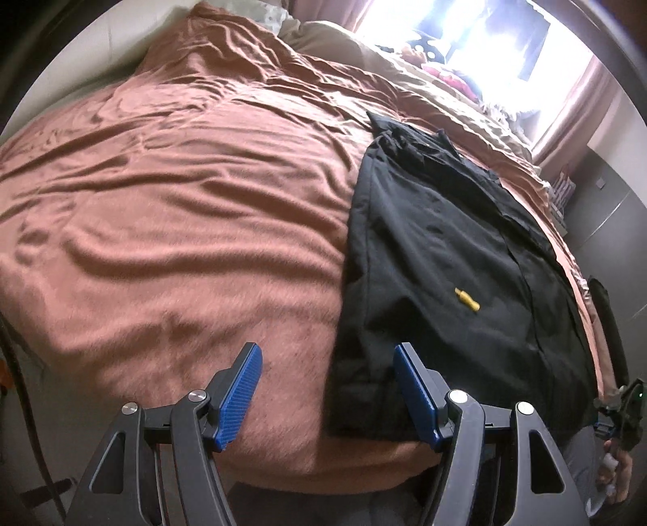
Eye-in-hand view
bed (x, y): column 170, row 242
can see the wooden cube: No
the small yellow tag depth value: 0.18 m
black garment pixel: column 444, row 251
